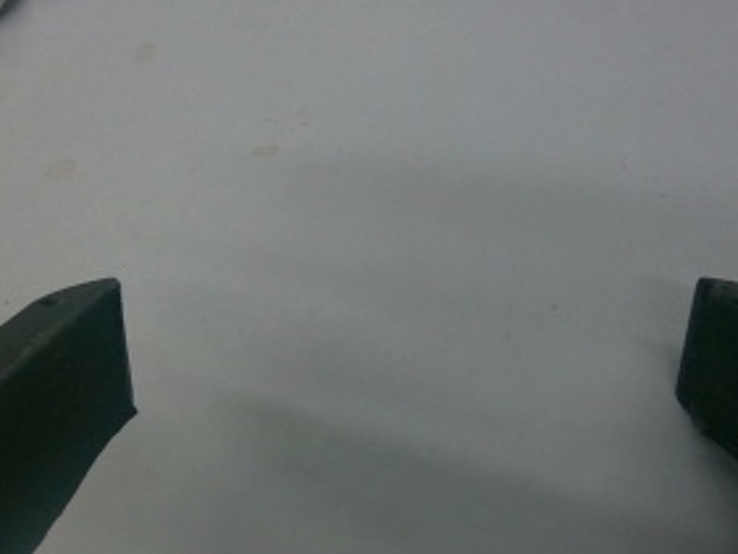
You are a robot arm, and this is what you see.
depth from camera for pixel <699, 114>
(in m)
0.12 meters
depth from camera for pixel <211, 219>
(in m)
0.13 meters
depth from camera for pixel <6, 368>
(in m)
0.06 meters
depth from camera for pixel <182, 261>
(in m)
0.13 meters
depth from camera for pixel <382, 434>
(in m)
0.11 meters
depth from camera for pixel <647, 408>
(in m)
0.10 meters
